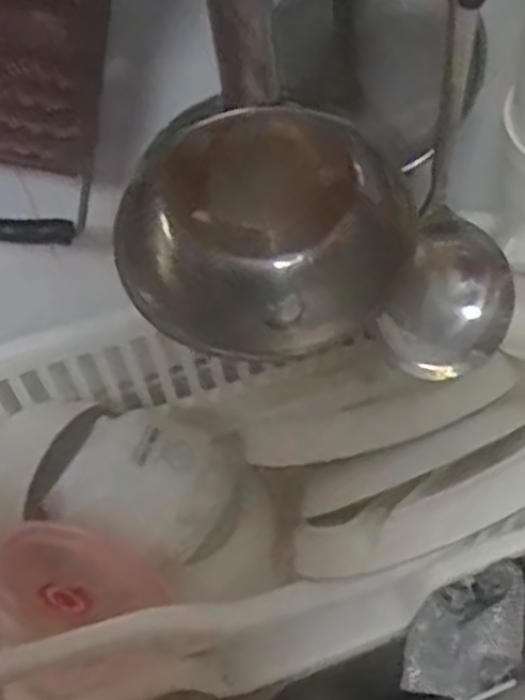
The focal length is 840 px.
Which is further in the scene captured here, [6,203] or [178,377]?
[178,377]

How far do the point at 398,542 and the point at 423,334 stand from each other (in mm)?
118

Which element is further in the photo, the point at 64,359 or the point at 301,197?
the point at 64,359

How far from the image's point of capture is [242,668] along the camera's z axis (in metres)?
0.607

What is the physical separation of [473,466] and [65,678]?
30.3 cm

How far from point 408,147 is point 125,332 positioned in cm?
23.7

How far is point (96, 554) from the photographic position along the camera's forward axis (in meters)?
0.541

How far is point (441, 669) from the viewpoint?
575 mm

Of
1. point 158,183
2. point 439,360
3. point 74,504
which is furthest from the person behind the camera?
point 74,504

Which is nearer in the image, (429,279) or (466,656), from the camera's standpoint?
(429,279)

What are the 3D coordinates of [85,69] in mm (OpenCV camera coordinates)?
(-88, -142, 434)

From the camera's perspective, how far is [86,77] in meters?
0.440

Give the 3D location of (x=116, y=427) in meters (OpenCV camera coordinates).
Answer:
(-0.096, 0.052, 0.574)

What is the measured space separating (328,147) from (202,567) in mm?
282

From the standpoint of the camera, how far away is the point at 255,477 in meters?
0.544

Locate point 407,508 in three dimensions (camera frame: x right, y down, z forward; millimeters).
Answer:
(81, 88, 460)

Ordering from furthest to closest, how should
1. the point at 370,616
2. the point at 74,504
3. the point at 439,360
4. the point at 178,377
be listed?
the point at 178,377 → the point at 370,616 → the point at 74,504 → the point at 439,360

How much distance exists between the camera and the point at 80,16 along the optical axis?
0.404 meters

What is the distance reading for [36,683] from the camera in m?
0.559

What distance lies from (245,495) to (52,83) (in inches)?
10.68

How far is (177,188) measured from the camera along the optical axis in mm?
441

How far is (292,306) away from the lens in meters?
0.503

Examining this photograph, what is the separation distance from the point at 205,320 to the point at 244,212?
0.068m
